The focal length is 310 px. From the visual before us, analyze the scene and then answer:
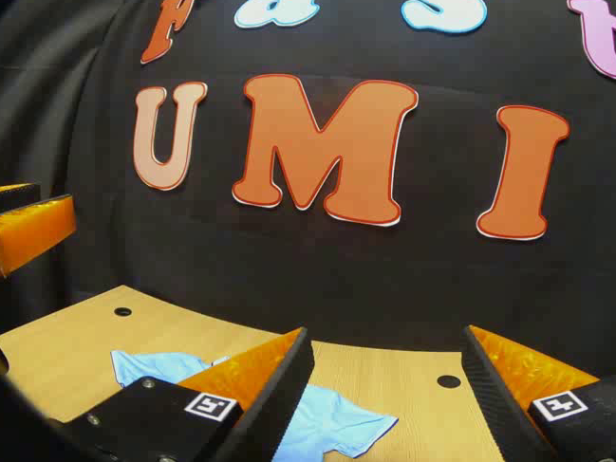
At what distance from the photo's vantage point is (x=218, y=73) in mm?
588

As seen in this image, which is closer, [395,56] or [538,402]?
[538,402]

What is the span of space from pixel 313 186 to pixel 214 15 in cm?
57.5

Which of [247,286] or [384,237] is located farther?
[247,286]

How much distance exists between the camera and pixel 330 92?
524mm

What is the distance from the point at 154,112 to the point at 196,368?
2.175 ft

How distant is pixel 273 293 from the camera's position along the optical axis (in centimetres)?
70.9

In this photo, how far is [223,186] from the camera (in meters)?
0.654

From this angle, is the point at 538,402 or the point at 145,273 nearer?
the point at 538,402

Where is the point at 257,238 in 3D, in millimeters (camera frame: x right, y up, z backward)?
(-112, -20, -667)

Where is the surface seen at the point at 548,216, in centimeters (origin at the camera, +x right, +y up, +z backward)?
(46.9, 2.1, -46.6)

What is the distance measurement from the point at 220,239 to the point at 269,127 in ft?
1.005

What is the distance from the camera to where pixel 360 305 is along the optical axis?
0.656 meters

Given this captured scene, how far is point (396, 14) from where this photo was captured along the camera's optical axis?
17.28 inches

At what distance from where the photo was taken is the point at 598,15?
255 mm

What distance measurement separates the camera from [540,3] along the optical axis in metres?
0.317

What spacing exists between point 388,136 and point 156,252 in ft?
2.253

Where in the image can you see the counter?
[421, 439]
